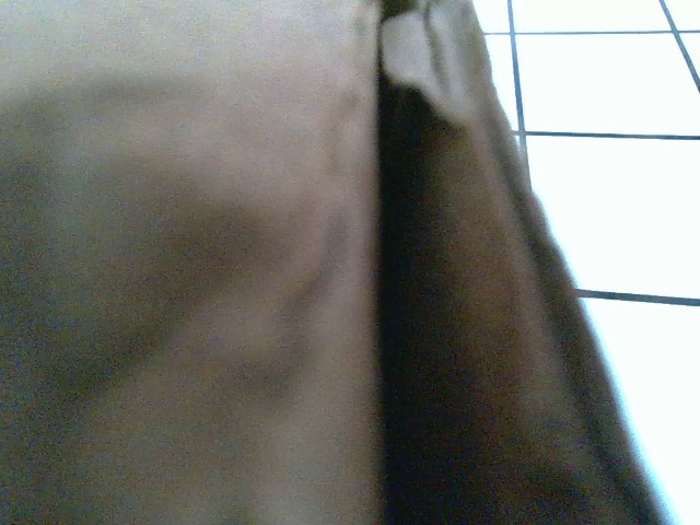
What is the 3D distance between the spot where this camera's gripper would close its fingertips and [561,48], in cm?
28.7

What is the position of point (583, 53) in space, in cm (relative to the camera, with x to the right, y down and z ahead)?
(14.8, -13.6, 27.2)

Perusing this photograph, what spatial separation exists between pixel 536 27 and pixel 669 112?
10.7 cm

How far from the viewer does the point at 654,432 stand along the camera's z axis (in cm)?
15.1

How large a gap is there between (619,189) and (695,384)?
9.7 cm

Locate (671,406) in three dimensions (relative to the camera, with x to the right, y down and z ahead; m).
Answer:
(0.116, 0.050, 0.155)

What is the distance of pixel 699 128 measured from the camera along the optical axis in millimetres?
227

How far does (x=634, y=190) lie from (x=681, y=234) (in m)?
0.029

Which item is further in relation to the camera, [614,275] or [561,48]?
[561,48]

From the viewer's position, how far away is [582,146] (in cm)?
22.8

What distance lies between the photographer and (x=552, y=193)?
0.213 m

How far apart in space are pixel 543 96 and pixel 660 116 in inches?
2.43

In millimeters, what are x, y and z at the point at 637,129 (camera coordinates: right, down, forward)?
(155, -74, 231)

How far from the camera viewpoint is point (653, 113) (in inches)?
9.32

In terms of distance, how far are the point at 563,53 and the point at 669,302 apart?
18.0cm

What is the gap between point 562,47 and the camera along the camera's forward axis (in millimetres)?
276

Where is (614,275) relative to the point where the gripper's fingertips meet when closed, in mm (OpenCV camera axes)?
(112, -31, 92)

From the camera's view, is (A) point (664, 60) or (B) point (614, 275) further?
(A) point (664, 60)

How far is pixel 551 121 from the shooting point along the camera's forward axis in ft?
0.787

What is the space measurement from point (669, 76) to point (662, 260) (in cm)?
13.7

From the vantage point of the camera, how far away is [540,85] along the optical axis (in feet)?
0.846

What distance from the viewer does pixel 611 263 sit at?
7.43 inches
